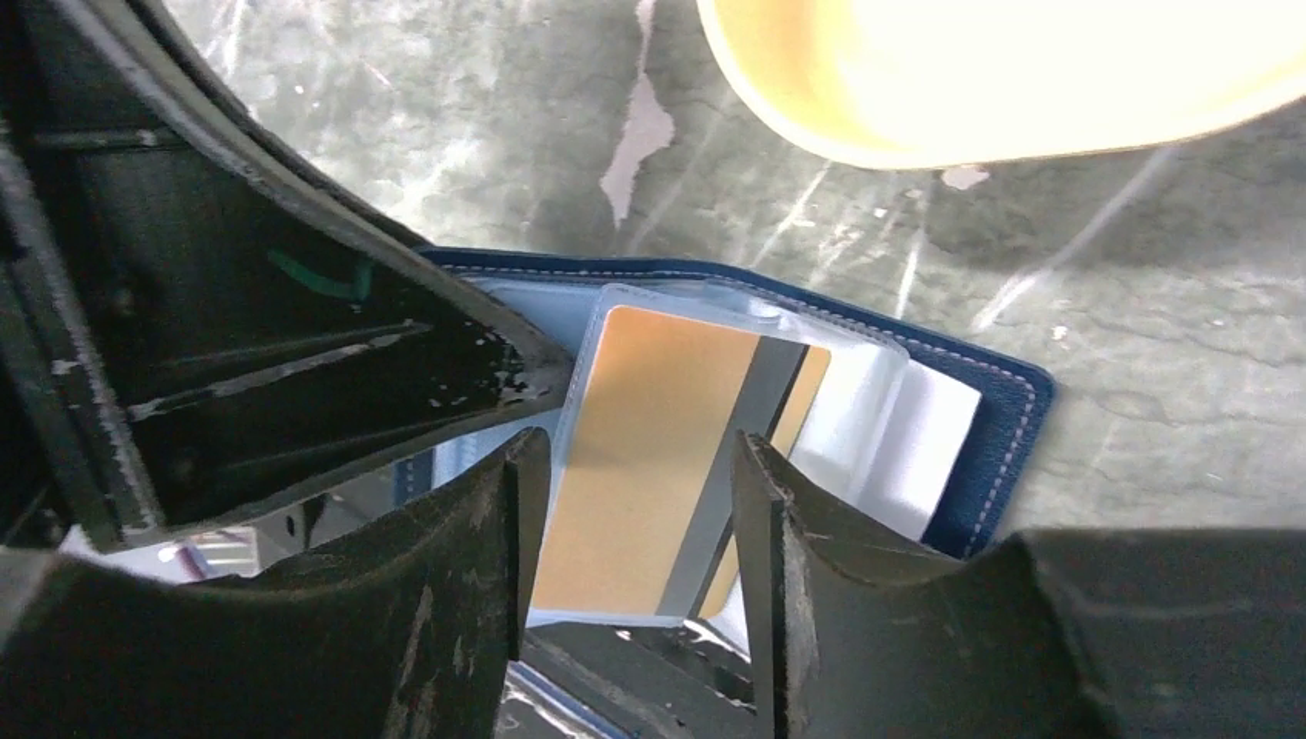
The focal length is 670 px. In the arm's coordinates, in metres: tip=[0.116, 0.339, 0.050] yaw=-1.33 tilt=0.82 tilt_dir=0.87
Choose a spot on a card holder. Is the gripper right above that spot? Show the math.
Card holder: at (1014, 385)
Where the gripper would land: (639, 450)
Offset right in the picture ≈ 0.070 m
Offset up in the picture ≈ 0.016 m
Picture right, in the arm's axes = (cos(yaw), sin(yaw)) = (cos(-1.33), sin(-1.33)) = (0.238, -0.971)
Picture up, in the arm's axes = (-sin(yaw), cos(yaw)) = (0.971, 0.238)
Move = offset right × picture right + offset up × picture up = 0.070 × (0.238, -0.971) + 0.016 × (0.971, 0.238) = (0.032, -0.064) m
New position = tip + move = (0.116, 0.339) + (0.032, -0.064) = (0.148, 0.275) m
Length of the move = √(0.032² + (-0.064)²) = 0.072 m
Lined up (within 0.02 m)? 0.072 ≥ 0.02, so no
